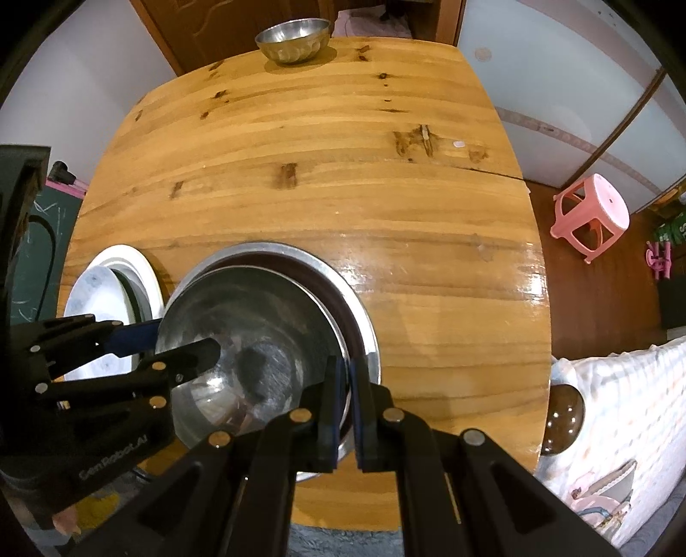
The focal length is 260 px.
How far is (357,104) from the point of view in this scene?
238 millimetres

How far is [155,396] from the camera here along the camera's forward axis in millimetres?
76

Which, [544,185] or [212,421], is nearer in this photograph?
[212,421]

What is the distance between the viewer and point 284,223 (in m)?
0.213

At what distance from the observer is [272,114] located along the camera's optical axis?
246 millimetres

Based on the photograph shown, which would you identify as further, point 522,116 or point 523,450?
point 522,116

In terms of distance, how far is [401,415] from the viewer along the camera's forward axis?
0.253ft

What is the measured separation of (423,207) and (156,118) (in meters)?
0.459

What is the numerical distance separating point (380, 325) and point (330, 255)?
2.62 inches

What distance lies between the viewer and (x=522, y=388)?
0.555ft

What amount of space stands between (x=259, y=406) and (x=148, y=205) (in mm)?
271

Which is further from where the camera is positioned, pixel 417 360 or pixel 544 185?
pixel 544 185

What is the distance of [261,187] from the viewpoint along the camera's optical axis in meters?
0.223

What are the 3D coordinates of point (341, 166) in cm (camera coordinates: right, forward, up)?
(-0.3, 22.0, 11.8)

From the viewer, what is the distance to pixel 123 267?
0.207 meters

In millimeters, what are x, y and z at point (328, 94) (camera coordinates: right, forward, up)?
(-19, 246, 238)

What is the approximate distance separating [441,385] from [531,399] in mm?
87
